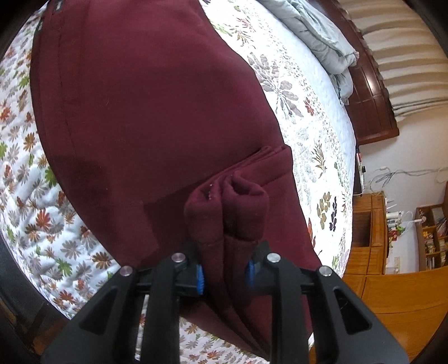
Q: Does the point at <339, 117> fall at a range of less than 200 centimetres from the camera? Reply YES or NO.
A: YES
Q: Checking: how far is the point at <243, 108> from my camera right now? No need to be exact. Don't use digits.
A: fifteen centimetres
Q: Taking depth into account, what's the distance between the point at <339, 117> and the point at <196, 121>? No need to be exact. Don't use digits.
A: seventy-seven centimetres
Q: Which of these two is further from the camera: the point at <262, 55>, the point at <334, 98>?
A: the point at <334, 98>
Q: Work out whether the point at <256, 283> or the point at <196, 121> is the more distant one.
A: the point at <196, 121>
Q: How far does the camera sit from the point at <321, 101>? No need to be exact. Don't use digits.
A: forty-six centimetres
